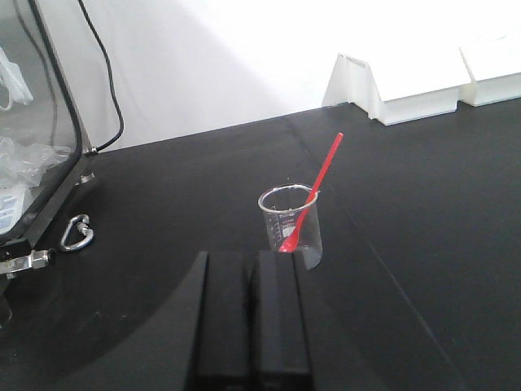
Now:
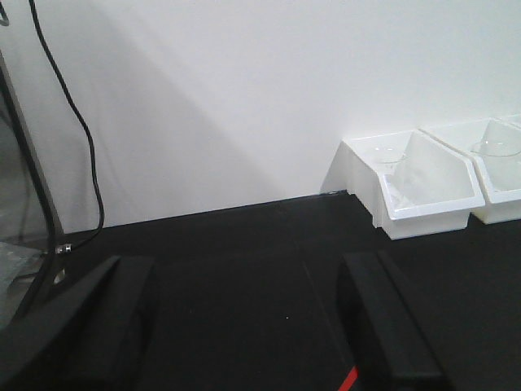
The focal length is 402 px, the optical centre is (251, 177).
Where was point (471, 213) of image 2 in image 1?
[460, 99]
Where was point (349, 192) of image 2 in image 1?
[349, 101]
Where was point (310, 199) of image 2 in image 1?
[312, 111]
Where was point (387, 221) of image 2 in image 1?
[380, 107]
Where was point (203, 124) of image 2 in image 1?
[208, 41]
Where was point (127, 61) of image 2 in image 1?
out of view
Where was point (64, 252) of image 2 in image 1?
[90, 153]
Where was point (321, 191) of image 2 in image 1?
[323, 104]
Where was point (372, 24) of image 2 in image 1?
out of view
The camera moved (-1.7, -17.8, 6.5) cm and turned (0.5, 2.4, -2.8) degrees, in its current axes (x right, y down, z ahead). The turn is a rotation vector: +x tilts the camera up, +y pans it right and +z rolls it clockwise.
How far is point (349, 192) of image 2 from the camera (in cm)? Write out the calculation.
Match in image 1: (349, 101)
Lens distortion: small
Corrected for the turn = (349, 101) rotated by (-0.5, -2.4, 2.8) degrees = (335, 110)
Shift in y = 110 - 192 = -82 px
Pixels from centre = 110 - 177 = -67 px
Depth = (focal length * move down - pixels from centre * move ahead) / shift = (402 * (-17.8) - (-67) * 6.5) / (-82) = (-7155.6 - (-435.5)) / (-82) = -6720.1 / (-82) = 82.0 cm
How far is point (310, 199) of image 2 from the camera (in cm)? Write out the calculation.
Match in image 1: (312, 111)
Lens distortion: small
Corrected for the turn = (312, 111) rotated by (-0.5, -2.4, 2.8) degrees = (298, 118)
Shift in y = 118 - 199 = -81 px
Pixels from centre = 118 - 177 = -59 px
Depth = (focal length * move down - pixels from centre * move ahead) / shift = (402 * (-17.8) - (-59) * 6.5) / (-81) = (-7155.6 - (-383.5)) / (-81) = -6772.1 / (-81) = 83.6 cm
